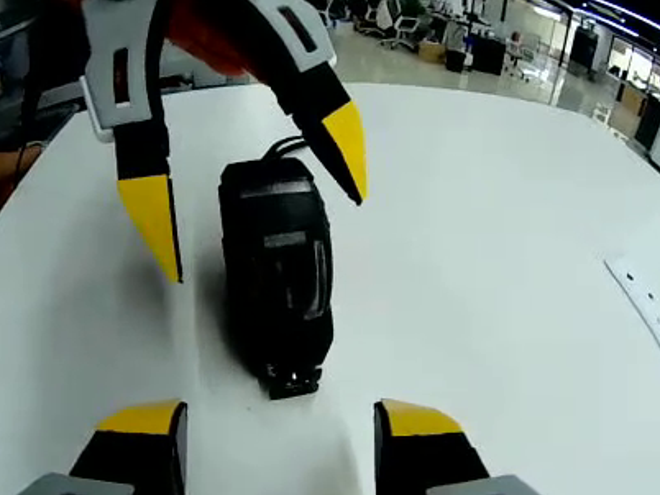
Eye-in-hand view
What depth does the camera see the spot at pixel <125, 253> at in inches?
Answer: about 8.5 in
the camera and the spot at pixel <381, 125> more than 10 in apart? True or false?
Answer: true
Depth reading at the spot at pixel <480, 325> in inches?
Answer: about 8.1 in
